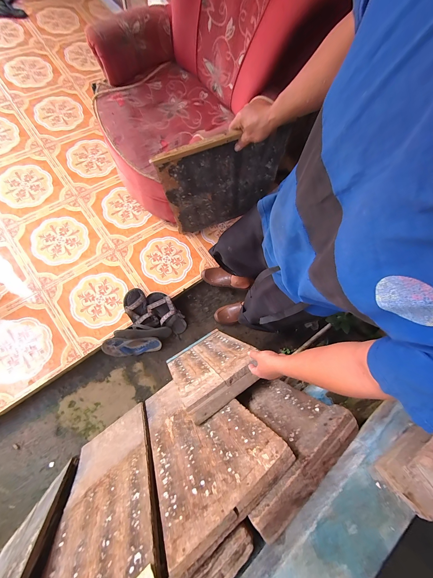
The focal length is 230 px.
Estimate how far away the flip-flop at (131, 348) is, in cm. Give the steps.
Edges: (101, 347), (161, 347)
Physical size ≈ 30.7 cm
Size in the image = 161 - 101 = 60 px
Distance from the camera = focal length × physical size / size in the image = 230 × 30.7 / 60 = 117.7 cm
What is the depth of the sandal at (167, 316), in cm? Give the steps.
Edges: (151, 293), (181, 334)
Physical size ≈ 26.7 cm
Size in the image = √((181 - 151)² + (334 - 293)²) = 51 px
Distance from the camera = focal length × physical size / size in the image = 230 × 26.7 / 51 = 120.4 cm
